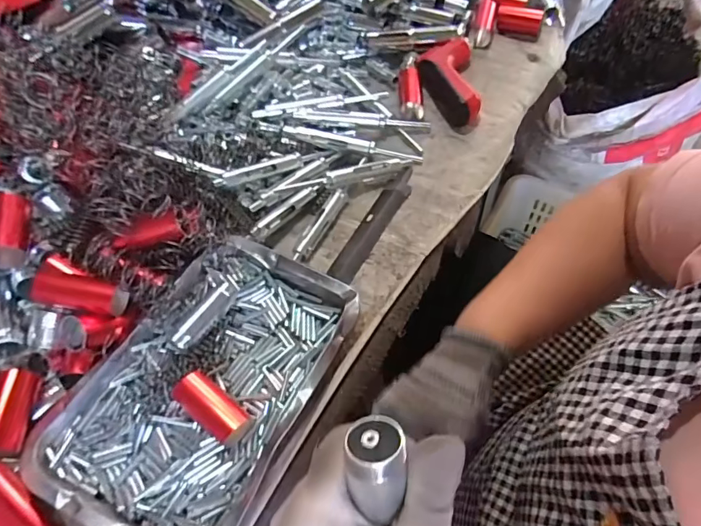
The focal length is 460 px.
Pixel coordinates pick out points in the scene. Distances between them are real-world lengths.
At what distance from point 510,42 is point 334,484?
2.129ft

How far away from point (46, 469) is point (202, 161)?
31.5 centimetres

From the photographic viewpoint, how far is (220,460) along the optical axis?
0.371m

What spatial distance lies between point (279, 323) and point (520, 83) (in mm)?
436

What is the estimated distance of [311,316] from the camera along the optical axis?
17.11 inches

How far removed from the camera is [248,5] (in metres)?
0.631

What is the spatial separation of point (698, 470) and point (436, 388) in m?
0.151

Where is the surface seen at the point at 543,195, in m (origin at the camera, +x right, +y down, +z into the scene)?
(0.403, -0.138, 0.919)

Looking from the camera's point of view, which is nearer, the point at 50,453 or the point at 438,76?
the point at 50,453

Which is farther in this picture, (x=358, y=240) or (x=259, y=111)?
(x=259, y=111)

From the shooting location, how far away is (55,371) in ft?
1.397

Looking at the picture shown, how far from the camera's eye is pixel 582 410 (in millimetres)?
250

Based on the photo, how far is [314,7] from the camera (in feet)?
2.070

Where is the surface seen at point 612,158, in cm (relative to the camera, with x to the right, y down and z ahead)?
(42.9, -17.0, 71.3)

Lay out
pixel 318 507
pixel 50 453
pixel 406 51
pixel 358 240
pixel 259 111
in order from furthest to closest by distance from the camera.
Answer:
1. pixel 406 51
2. pixel 259 111
3. pixel 358 240
4. pixel 50 453
5. pixel 318 507

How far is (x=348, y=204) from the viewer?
51.8cm

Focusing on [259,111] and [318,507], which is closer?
[318,507]

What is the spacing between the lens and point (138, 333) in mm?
434

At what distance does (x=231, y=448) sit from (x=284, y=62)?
0.451m

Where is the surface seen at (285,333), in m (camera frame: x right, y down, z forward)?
(-0.058, 0.068, 0.434)

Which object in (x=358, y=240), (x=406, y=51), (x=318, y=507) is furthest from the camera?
(x=406, y=51)

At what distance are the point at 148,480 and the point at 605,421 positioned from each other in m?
0.341

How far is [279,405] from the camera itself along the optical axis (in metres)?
0.396
